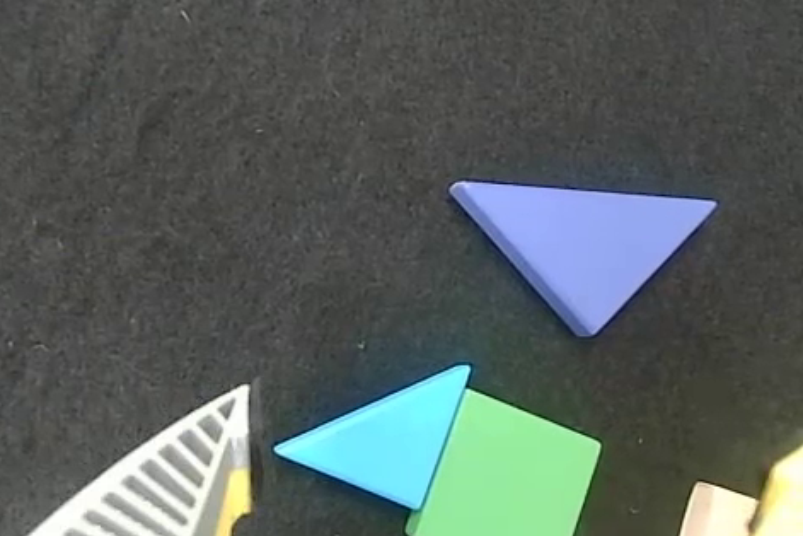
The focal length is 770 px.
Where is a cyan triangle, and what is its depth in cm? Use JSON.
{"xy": [386, 436], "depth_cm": 16.6}
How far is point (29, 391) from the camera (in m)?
0.164
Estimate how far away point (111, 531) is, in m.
0.099
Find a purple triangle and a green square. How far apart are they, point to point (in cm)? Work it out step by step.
Purple triangle: pixel (590, 244), depth ≈ 17.9 cm
Green square: pixel (505, 485), depth ≈ 16.9 cm
Difference in the image plane ≈ 5.7 cm
Depth difference = 17.9 − 16.9 = 1.0 cm
Distance = √(difference in the image plane² + depth difference²) = √(5.7² + 1.0²) = 5.8 cm
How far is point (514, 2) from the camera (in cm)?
18.8
